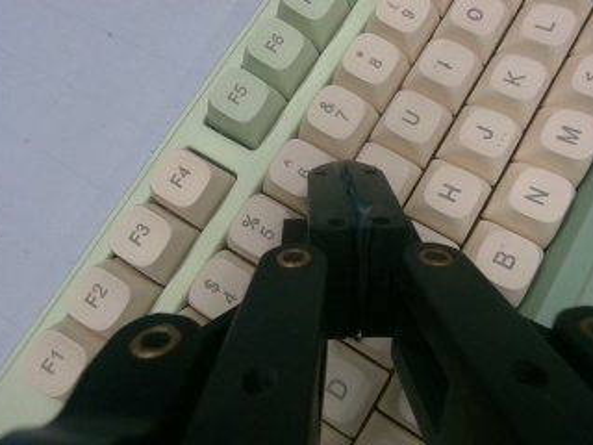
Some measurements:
<question>Find the distance between the keyboard at (484, 139) and the camera.</question>
<answer>10.3 cm</answer>
<question>Say how far the keyboard at (484, 139) is from the spot at (432, 99).</question>
<answer>1.9 cm</answer>
<question>What's the z-distance of the spot at (176, 191) from the camera?</question>
<answer>11.1 cm</answer>
<question>Estimate how far from the lens the spot at (432, 101) is.</question>
<answer>10.9 cm</answer>
<question>So which is further, the spot at (467, 394) or the spot at (488, 132)?</question>
<answer>the spot at (488, 132)</answer>
